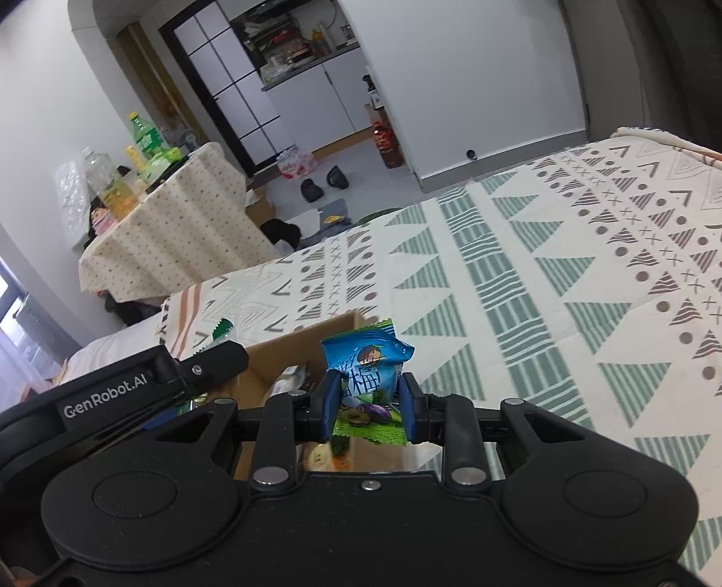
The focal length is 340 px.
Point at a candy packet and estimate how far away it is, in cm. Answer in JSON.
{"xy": [369, 355], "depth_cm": 14.1}
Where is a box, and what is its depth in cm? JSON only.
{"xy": [299, 347], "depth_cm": 32.4}
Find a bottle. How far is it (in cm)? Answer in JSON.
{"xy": [104, 178], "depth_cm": 61.3}
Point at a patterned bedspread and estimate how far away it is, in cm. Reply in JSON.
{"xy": [562, 282], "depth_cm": 34.4}
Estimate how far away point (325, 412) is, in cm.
9.7
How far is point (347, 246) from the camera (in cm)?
59.0
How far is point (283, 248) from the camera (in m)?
1.325
